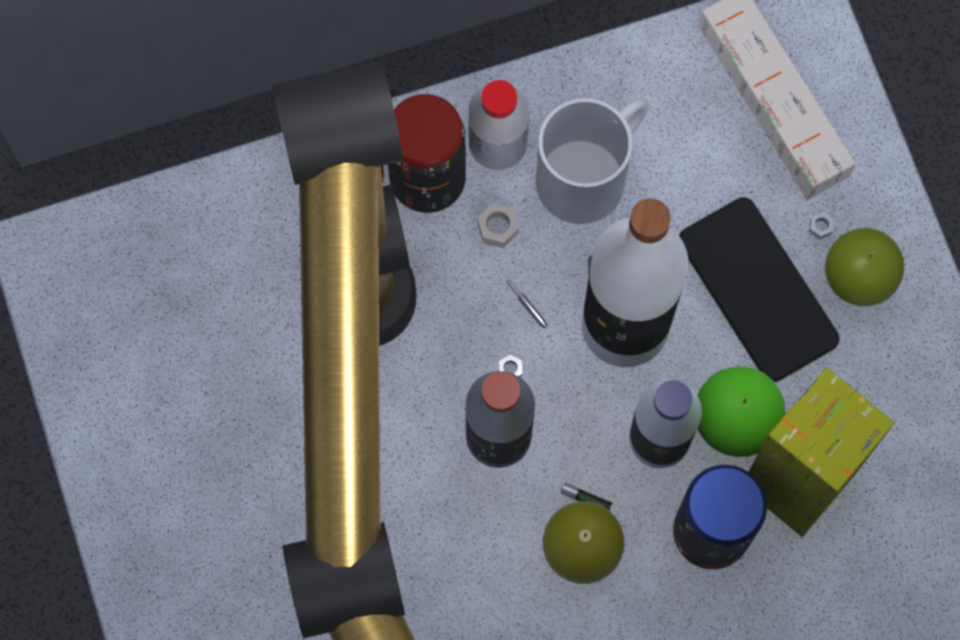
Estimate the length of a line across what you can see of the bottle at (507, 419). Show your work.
Physical span ≈ 5.5 cm
Opposite edges: (465, 419), (533, 419)
Span in pixels = 533 - 465 = 68 px
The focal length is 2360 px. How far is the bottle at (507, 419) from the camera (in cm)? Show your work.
Distance from the camera = focal length · physical span / span in pixels = 2360 · 5.5 / 68 = 190.9 cm
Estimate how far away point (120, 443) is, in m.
2.011
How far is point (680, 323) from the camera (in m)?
2.040
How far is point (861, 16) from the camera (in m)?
2.853
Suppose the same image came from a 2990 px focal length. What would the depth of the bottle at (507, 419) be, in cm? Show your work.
Distance from the camera = focal length · physical span / span in pixels = 2990 · 5.5 / 68 = 241.8 cm
